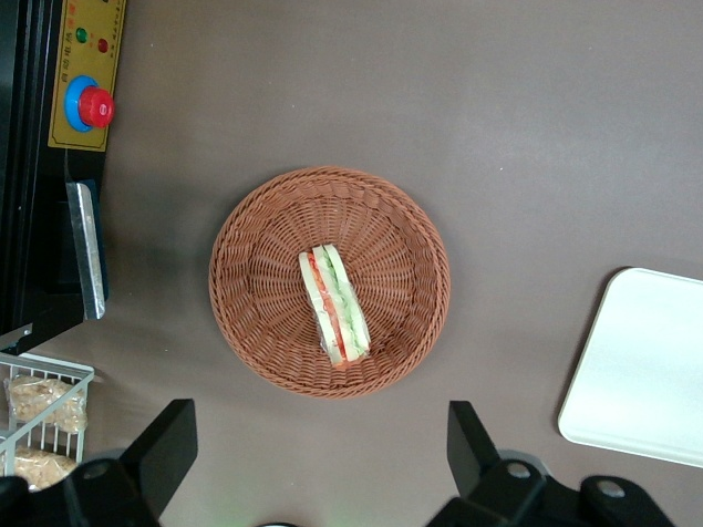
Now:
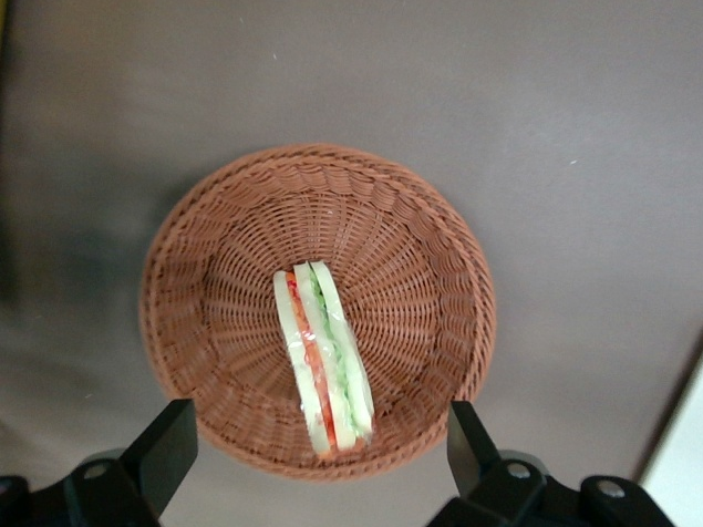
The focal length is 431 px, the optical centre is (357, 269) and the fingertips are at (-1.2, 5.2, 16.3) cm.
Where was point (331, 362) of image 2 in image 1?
[340, 308]
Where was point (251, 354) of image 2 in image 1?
[284, 313]
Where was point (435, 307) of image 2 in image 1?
[411, 273]
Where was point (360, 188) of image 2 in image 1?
[355, 194]
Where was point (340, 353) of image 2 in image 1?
[346, 303]
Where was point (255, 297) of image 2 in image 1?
[285, 271]
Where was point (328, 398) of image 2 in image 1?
[340, 330]
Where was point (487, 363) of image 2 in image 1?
[446, 309]
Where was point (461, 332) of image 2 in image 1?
[428, 289]
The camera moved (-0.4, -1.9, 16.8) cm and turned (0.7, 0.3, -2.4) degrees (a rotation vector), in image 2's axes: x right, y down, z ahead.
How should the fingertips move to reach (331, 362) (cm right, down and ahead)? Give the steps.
Same point in image 1: (340, 308)
Lens distortion: small
Corrected for the turn = (340, 308) rotated by (-0.7, -0.3, 2.4) degrees = (336, 313)
Shift in y = 313 − 362 = -49 px
Pixels from centre = 313 − 269 = 44 px
Depth = (focal length × move down − pixels from centre × move ahead) ÷ shift = (431 × (-1.9) − 44 × 16.8) ÷ (-49) = (-818.9 − 739.2) ÷ (-49) = -1558.1 ÷ (-49) = 31.8 cm
Right of the camera = (x − centre x) × depth ÷ focal length = (331 − 357) × 31.8 ÷ 431 = -1.9 cm
Down from the camera = (y − centre y) × depth ÷ focal length = (362 − 269) × 31.8 ÷ 431 = 6.9 cm
Offset = (right, down, depth) − fingertips = (-1.9, 6.9, 31.8) − (-1.2, 5.2, 16.3) = (-0.7, 1.7, 15.5) cm
Between the fingers? no
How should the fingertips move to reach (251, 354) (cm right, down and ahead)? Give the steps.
Same point in image 1: (284, 313)
Lens distortion: small
Corrected for the turn = (284, 313) rotated by (-0.7, -0.3, 2.4) degrees = (280, 315)
Shift in y = 315 − 354 = -39 px
Pixels from centre = 315 − 269 = 46 px
Depth = (focal length × move down − pixels from centre × move ahead) ÷ shift = (431 × (-1.9) − 46 × 16.8) ÷ (-39) = (-818.9 − 772.8) ÷ (-39) = -1591.7 ÷ (-39) = 40.8 cm
Right of the camera = (x − centre x) × depth ÷ focal length = (251 − 357) × 40.8 ÷ 431 = -10.0 cm
Down from the camera = (y − centre y) × depth ÷ focal length = (354 − 269) × 40.8 ÷ 431 = 8.0 cm
Offset = (right, down, depth) − fingertips = (-10.0, 8.0, 40.8) − (-1.2, 5.2, 16.3) = (-8.8, 2.8, 24.5) cm
Between the fingers? no
